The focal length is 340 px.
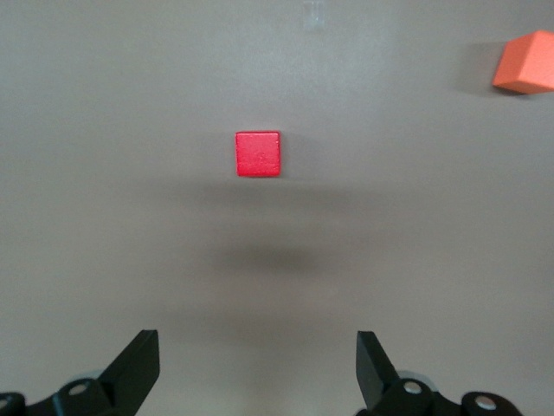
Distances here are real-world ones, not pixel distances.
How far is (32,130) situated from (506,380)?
75.1 cm

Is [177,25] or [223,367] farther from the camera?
[223,367]

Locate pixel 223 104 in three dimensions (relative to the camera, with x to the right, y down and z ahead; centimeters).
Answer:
(-6.7, -12.9, 40.4)

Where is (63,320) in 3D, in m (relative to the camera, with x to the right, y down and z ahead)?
(-0.317, 0.159, 0.488)

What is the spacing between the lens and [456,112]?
0.402 metres

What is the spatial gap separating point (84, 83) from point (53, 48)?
1.95 inches

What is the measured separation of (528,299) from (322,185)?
33.8 cm

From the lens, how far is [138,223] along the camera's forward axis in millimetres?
446

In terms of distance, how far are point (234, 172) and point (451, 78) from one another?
0.283 metres

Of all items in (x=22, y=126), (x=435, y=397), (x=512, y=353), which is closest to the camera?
(x=435, y=397)

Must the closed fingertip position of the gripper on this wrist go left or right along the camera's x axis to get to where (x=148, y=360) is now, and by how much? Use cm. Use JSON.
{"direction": "left", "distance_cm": 4.4}

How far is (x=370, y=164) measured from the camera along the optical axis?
0.421 metres

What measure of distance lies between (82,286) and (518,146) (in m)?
0.608

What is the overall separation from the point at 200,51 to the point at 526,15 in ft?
1.214

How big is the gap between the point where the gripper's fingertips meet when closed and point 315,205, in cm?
28.7

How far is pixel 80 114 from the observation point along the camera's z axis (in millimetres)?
409

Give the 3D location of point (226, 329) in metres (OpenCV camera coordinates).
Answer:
(-0.078, 0.172, 0.488)

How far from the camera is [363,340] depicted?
0.458 feet

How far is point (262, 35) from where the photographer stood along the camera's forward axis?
1.253 ft

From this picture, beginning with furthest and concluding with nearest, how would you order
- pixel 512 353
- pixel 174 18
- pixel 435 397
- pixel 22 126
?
1. pixel 512 353
2. pixel 22 126
3. pixel 174 18
4. pixel 435 397

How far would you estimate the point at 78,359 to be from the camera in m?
0.506

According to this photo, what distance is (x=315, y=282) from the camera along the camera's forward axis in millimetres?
466

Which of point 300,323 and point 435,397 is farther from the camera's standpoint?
point 300,323

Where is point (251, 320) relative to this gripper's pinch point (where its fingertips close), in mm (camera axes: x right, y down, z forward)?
(-30, 94, 319)

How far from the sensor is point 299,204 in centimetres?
43.6

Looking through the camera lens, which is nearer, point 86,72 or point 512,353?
point 86,72

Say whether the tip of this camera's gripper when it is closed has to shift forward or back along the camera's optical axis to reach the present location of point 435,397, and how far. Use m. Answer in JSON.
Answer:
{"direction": "back", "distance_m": 0.064}
